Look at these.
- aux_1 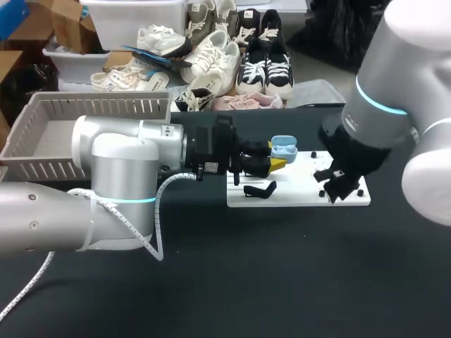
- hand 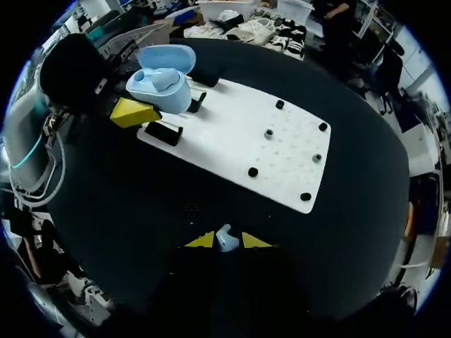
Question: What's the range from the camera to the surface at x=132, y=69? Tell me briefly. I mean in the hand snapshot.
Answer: 8.4cm from the camera.

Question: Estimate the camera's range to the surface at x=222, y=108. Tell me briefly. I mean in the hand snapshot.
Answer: Estimated at 21.2cm.

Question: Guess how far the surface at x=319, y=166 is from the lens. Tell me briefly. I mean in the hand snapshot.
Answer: Depth: 19.3cm.

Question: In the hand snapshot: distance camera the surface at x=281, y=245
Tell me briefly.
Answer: Around 18.3cm.

